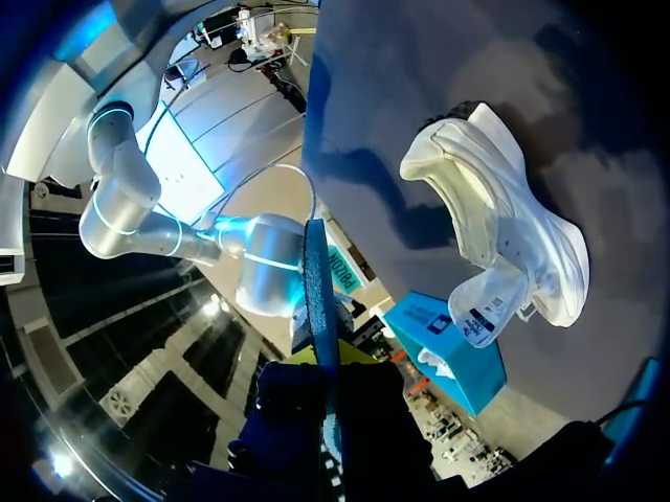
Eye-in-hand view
- i need the depth for the point at (187, 269)
A rough figure will do.
- Approximately 537 cm
- i need the depth for the point at (281, 85)
A rough figure will do.
- Approximately 193 cm
- i need the depth for the point at (186, 389)
A rough figure will do.
- Approximately 339 cm
- i need the depth for the point at (207, 293)
A rough figure will do.
- Approximately 583 cm
- i need the depth for the point at (218, 89)
A rough figure will do.
- Approximately 173 cm
- i need the depth for the point at (319, 126)
A rough figure will do.
- Approximately 50 cm
